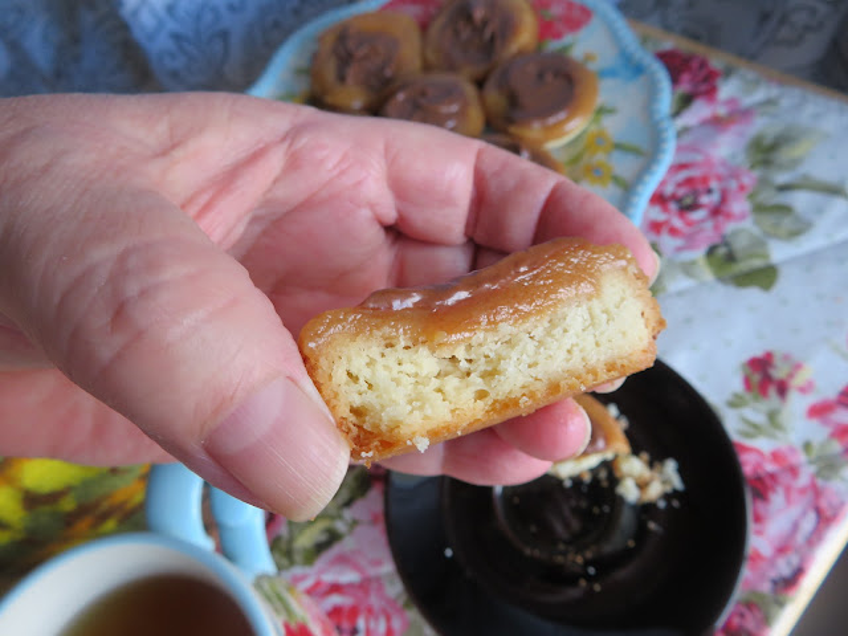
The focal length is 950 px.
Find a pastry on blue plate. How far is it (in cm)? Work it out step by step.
Pixel: (541, 98)
Opposite edges: (482, 98), (596, 97)
Span in the image = sqrt((596 - 482)^2 + (98 - 97)^2) = 114 px
True span ≈ 5.5 cm
Depth = focal length * true span / span in the image = 950 * 5.5 / 114 = 45.8 cm
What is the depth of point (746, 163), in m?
0.435
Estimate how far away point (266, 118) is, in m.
0.306
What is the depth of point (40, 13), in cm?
49.6
